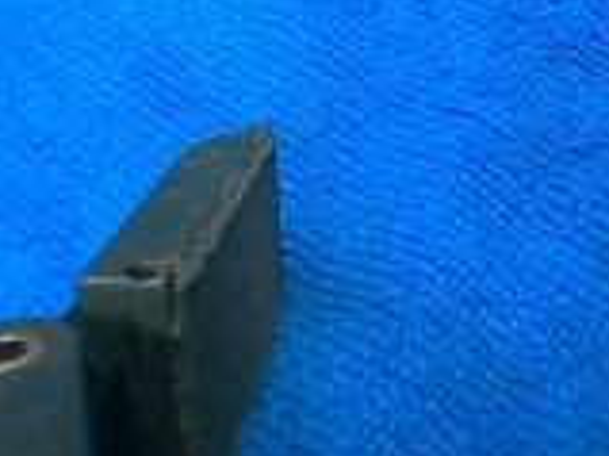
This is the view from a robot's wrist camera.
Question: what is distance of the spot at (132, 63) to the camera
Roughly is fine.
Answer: 12 centimeters.

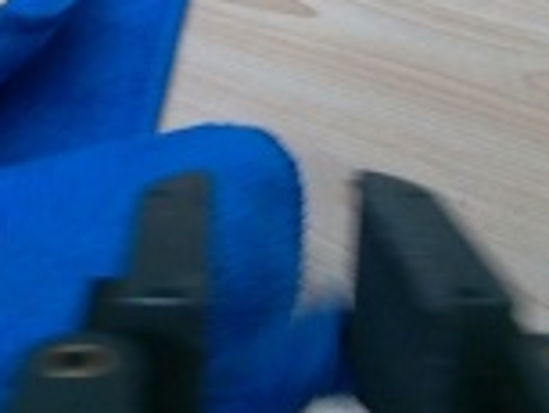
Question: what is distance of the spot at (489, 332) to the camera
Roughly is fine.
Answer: 7 centimeters.

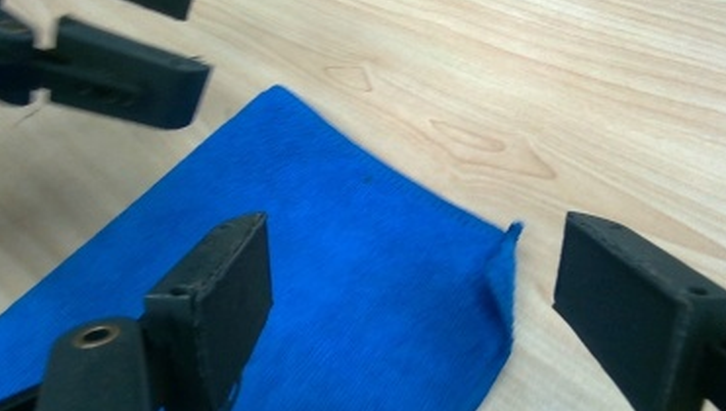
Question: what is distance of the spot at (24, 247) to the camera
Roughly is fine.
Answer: 19 centimeters.

